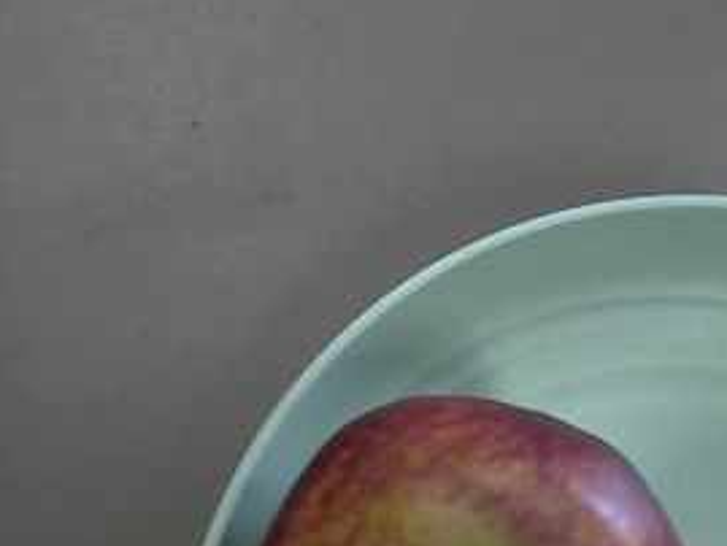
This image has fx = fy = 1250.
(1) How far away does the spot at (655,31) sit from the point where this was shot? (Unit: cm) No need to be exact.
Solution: 32 cm
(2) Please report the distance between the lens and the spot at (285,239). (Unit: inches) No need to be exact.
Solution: 11 in
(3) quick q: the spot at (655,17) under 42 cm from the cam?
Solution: yes
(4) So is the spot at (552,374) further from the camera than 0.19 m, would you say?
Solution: yes
